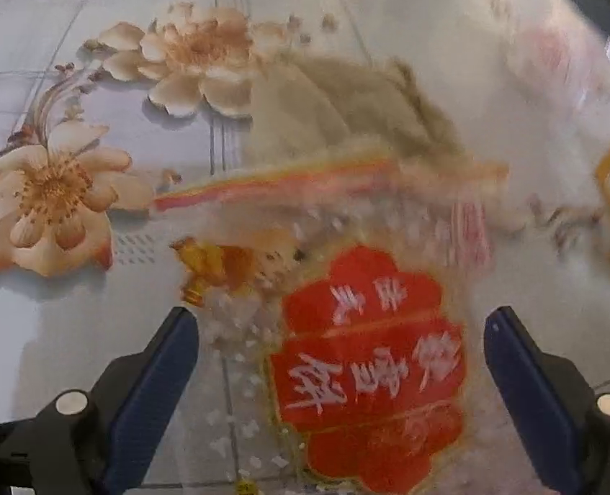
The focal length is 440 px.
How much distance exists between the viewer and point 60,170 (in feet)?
0.574

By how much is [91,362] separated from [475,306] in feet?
0.488

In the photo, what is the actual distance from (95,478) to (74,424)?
0.47 inches

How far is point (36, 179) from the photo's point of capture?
0.558ft

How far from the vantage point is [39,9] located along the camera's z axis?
24.2cm

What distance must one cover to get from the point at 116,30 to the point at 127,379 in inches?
9.53

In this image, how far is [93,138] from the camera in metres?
0.188

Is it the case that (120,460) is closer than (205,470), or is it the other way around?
(120,460)

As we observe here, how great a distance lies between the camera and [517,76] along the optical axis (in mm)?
292

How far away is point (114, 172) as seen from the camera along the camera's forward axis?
0.181m

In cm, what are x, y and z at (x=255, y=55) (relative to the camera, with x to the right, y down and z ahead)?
(-3.1, -11.3, 24.3)

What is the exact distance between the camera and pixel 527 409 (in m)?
0.081

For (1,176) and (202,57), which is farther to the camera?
(202,57)

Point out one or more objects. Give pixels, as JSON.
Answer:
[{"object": "red label", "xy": [363, 360]}]

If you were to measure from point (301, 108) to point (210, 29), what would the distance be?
4.94 inches

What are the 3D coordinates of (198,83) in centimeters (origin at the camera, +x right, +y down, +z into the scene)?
(-5.8, -8.7, 22.1)

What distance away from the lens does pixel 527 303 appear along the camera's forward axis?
17.8 centimetres

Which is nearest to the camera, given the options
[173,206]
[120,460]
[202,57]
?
[120,460]
